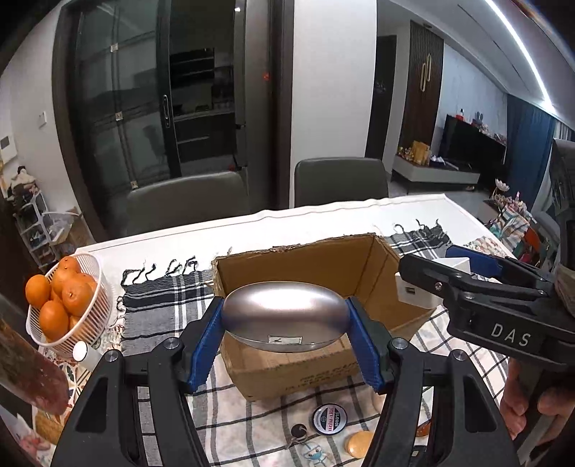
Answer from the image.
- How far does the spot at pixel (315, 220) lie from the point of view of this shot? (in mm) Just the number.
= 588
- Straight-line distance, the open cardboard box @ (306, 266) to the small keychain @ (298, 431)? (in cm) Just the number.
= 23.3
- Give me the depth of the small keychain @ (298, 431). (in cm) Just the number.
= 21.2
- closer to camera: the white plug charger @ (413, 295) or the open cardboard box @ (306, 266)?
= white plug charger
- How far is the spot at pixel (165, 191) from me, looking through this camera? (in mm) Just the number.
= 535
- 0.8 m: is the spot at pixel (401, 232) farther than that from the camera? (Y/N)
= N
